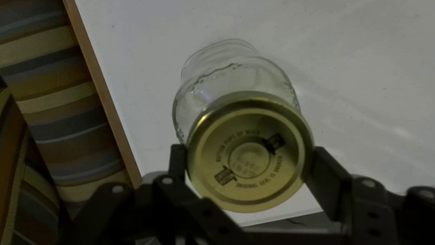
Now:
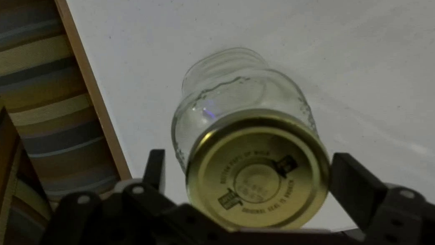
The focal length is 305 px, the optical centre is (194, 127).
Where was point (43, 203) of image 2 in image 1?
[49, 187]
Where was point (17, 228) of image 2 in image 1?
[26, 210]
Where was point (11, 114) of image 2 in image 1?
[18, 102]
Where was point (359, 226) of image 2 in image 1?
on the gripper
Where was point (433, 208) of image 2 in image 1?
on the gripper
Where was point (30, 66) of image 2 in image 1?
[37, 55]
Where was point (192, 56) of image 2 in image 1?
[190, 43]
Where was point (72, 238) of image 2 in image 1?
on the gripper
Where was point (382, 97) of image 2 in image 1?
[369, 80]
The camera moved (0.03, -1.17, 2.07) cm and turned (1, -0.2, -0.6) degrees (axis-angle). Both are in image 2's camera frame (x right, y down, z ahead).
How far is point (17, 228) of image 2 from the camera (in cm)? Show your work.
In image 1: (26, 210)
Lens distortion: small
Without the rotation = (26, 210) rotated by (-1, 0.2, 0.6) degrees = (26, 214)
Shift in y = 214 - 228 = -14 px
Pixels from centre = 214 - 127 = 87 px
Depth = (focal length · move down - pixels from centre · move ahead) / shift = (305 · (-1.17) - 87 · 2.07) / (-14) = (-356.85 - 180.09) / (-14) = -536.94 / (-14) = 38.4 cm
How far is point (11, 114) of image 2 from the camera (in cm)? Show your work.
In image 1: (18, 102)
Lens distortion: small
Without the rotation = (18, 102) rotated by (-1, 0.2, 0.6) degrees = (20, 106)
Shift in x = 20 - 11 = 9 px, too small to triangulate
Estimated depth ≈ 37.4 cm
